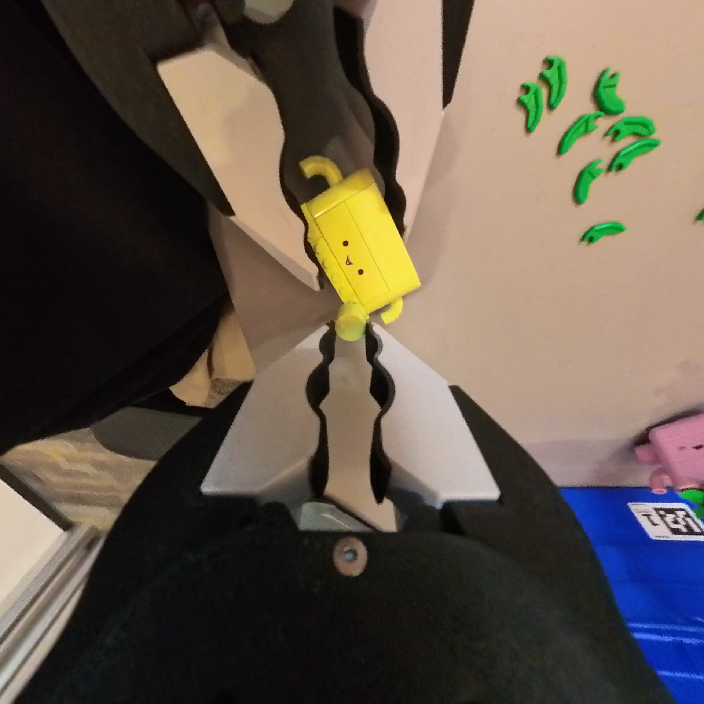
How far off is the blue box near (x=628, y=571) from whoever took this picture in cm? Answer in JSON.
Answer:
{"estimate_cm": 21}
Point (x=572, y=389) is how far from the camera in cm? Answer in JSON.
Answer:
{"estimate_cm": 22}
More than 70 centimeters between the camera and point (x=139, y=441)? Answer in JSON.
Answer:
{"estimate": false}
